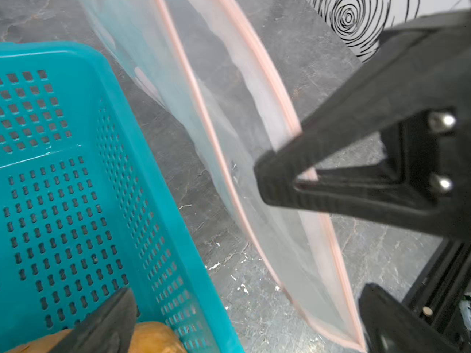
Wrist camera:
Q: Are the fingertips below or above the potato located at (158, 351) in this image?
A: above
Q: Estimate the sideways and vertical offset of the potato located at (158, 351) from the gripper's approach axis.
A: left 6.3 cm, then down 10.8 cm
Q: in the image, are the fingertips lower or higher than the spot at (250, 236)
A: lower
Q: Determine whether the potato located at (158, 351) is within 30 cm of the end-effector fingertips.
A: yep
